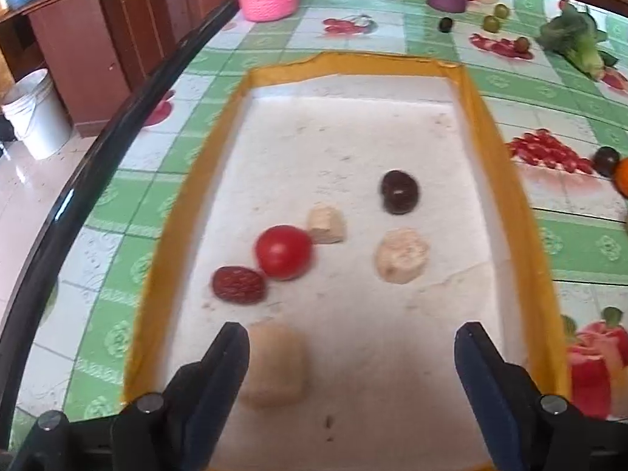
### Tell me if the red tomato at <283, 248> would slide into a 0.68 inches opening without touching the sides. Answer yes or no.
No.

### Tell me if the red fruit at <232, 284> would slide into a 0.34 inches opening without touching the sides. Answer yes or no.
No.

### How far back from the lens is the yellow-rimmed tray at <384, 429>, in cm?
About 15.7 centimetres.

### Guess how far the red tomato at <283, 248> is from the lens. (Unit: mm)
I'd estimate 195 millimetres.

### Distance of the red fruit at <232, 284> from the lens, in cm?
About 18.7 centimetres.

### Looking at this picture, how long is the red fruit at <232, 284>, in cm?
Maybe 2.9 centimetres.

